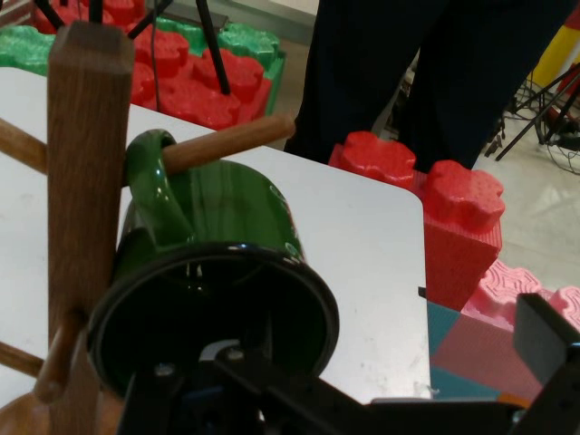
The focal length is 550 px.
<question>Depth check: which is nearer the camera, point (517, 285) or point (557, 102)?</question>
<answer>Point (517, 285)</answer>
<question>what is distance of point (296, 362) to the camera
Use meters.</question>
<answer>About 0.228 m</answer>
<question>From where this photo was taken, how far away is point (164, 150)? Use meters.</question>
<answer>About 0.186 m</answer>
<question>Estimate how far from the lens point (95, 360) is. Use meters.</question>
<answer>About 0.195 m</answer>
<question>From the camera, how far is point (125, 241)? Use meters.</question>
<answer>About 0.212 m</answer>
<question>Depth reading at point (336, 118)? Use meters.</question>
<answer>About 1.024 m</answer>
<question>What's the spatial distance between point (296, 362) and point (125, 241)? Use meters.</question>
<answer>About 0.085 m</answer>
